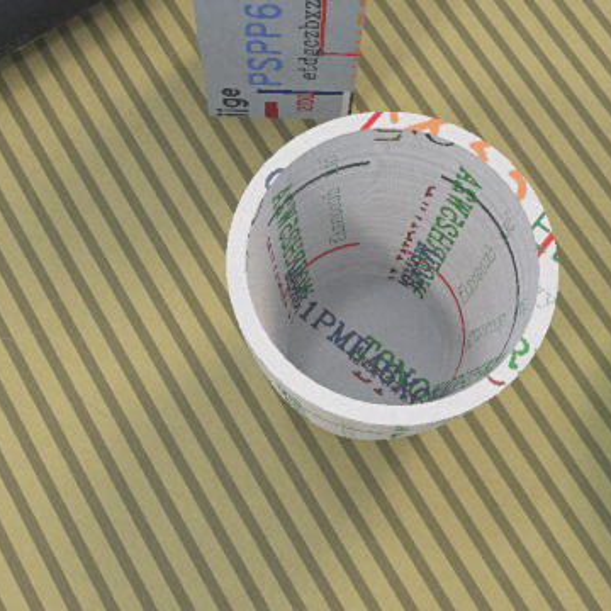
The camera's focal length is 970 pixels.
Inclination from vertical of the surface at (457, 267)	8°
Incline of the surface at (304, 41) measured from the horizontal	90°
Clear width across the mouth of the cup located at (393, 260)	7.5 centimetres
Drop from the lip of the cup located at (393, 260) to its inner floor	8.8 centimetres
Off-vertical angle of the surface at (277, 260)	7°
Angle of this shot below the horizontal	73°
